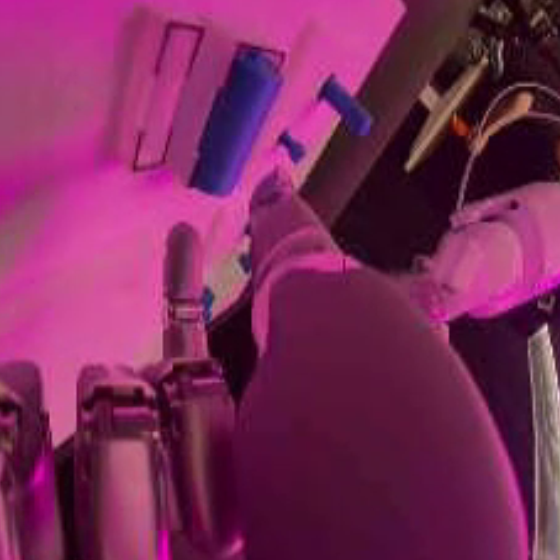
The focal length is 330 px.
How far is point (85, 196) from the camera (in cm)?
13.9
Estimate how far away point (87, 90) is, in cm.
10.3
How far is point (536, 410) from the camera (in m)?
1.984
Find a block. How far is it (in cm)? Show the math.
Pixel: (242, 117)
Edge pixels: (213, 111), (261, 132)
Size in pixels = √((261 - 213)² + (132 - 111)²) = 52 px
True size ≈ 2.4 cm
Distance = focal length × true size / size in pixels = 330 × 2.4 / 52 = 15.2 cm
